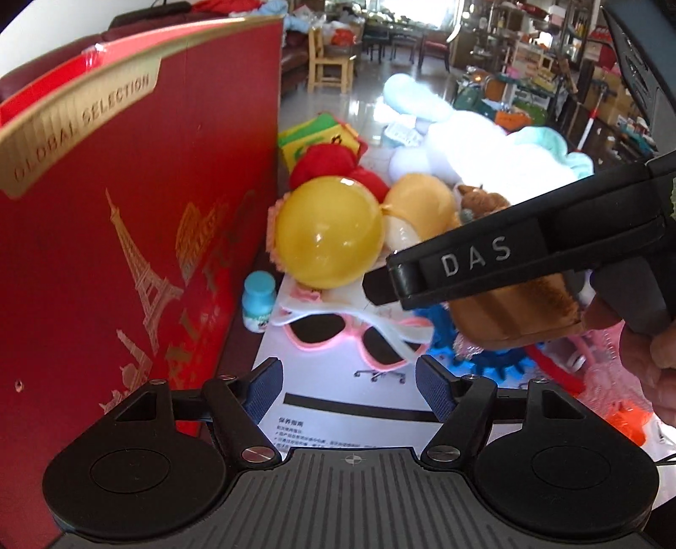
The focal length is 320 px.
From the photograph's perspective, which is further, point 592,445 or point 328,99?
point 328,99

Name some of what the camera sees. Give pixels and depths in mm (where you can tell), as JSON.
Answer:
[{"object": "small blue-capped bottle", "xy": [259, 302], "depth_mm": 255}, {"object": "striped cube", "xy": [321, 135], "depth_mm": 335}, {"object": "blue toothed toy", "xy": [499, 368], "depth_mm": 228}, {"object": "brown plush", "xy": [507, 312]}, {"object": "yellow ball", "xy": [332, 232], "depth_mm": 240}, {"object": "white printed sheet", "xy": [338, 422], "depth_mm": 200}]

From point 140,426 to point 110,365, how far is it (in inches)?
3.09

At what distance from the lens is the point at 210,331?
23.9 cm

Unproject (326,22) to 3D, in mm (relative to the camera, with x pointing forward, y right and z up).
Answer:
(2274, -250, 2589)

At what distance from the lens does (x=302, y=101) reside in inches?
84.67

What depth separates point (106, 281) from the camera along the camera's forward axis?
0.350ft

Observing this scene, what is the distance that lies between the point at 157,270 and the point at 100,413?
0.084 m

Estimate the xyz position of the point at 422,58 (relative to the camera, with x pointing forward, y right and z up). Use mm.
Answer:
(3878, 1094, 3533)

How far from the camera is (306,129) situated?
1.157 feet

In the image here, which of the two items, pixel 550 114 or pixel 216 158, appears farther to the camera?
pixel 550 114

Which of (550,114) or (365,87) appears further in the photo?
(365,87)

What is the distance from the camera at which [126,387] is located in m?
0.126

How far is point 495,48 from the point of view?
2.180 m

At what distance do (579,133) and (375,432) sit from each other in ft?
8.651

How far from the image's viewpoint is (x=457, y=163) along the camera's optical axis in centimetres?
31.7

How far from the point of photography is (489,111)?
2029 millimetres

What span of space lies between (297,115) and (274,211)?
2006mm
